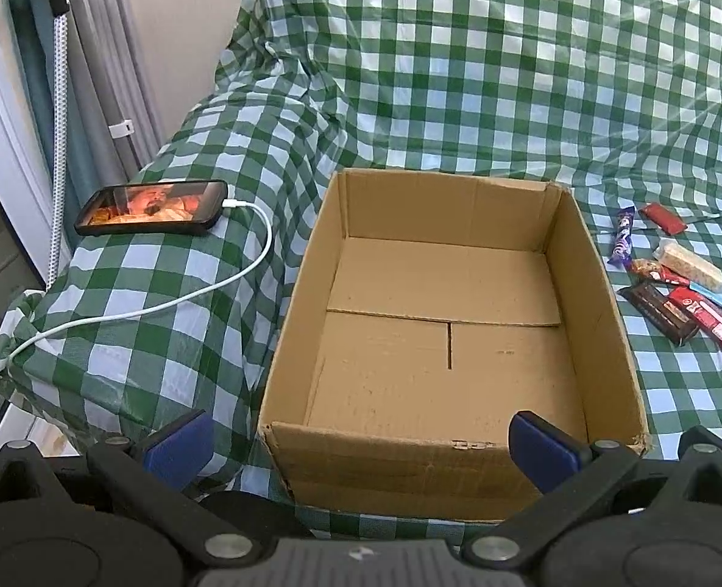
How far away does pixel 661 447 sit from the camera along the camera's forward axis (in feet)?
1.179

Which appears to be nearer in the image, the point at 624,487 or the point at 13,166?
the point at 624,487

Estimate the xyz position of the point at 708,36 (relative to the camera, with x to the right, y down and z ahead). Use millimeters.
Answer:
(636, -478, 543)

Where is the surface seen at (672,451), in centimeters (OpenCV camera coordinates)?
(31.0, 15.6, 35.2)

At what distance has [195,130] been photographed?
54.2 cm

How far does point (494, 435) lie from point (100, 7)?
3.356ft

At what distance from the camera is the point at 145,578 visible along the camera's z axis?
0.047 m

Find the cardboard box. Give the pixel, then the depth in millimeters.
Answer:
(603, 288), 366 millimeters

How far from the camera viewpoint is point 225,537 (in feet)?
0.196

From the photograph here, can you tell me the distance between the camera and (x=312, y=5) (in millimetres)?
640

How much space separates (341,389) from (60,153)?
62.8 cm

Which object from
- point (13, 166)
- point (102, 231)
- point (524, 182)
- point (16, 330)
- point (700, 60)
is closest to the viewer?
point (16, 330)

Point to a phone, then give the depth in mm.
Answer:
(152, 208), 402 mm

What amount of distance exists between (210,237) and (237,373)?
0.424 ft

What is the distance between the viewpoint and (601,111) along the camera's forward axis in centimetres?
65.8

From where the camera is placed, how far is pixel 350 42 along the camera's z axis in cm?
66.5

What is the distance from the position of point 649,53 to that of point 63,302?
90.5 cm

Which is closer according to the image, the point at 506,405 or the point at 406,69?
the point at 506,405

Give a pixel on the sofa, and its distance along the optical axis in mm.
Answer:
[499,80], 672 mm

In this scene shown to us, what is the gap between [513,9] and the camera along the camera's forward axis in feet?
1.988
